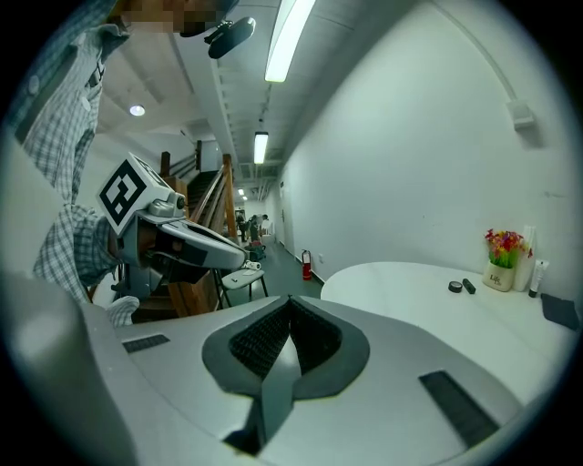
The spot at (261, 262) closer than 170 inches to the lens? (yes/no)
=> yes
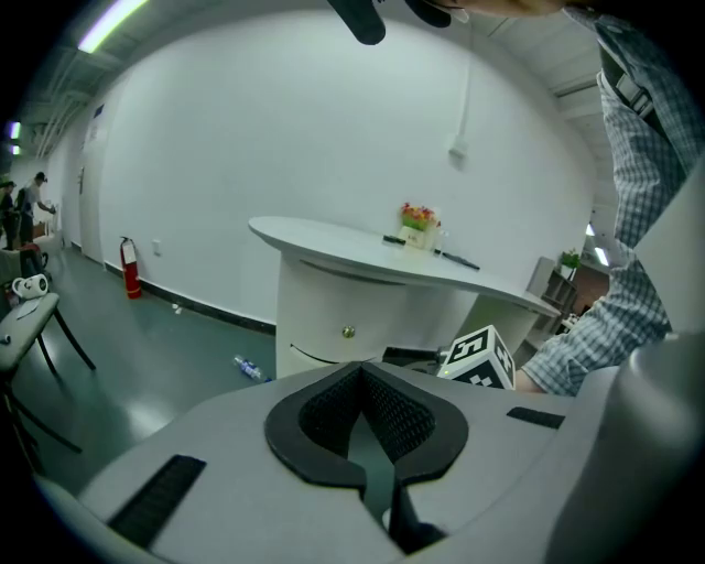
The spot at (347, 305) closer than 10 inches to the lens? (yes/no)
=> no
